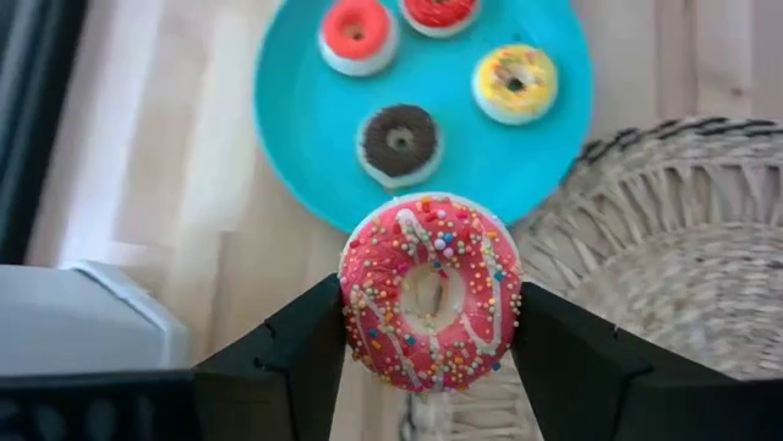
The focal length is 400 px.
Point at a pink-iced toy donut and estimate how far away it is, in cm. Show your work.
Position in the image: (431, 271)
Edge pixels: (422, 194), (440, 390)
Apparent span = √((440 − 422)² + (390 − 194)²) = 197 px
Real span ≈ 4.5 cm
Distance = focal length × real span / apparent span = 400 × 4.5 / 197 = 9.1 cm
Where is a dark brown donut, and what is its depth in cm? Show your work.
Position in the image: (398, 142)
Edge pixels: (370, 163), (430, 115)
Apparent span = √((430 − 370)² + (163 − 115)²) = 77 px
Real span ≈ 4.5 cm
Distance = focal length × real span / apparent span = 400 × 4.5 / 77 = 23.4 cm
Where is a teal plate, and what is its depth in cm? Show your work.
Position in the image: (504, 165)
Edge pixels: (256, 116), (590, 116)
Apparent span = 590 − 256 = 334 px
Real span ≈ 19.0 cm
Distance = focal length × real span / apparent span = 400 × 19.0 / 334 = 22.8 cm
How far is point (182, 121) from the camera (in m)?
0.260
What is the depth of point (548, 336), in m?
0.082
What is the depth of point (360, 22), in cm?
24.2
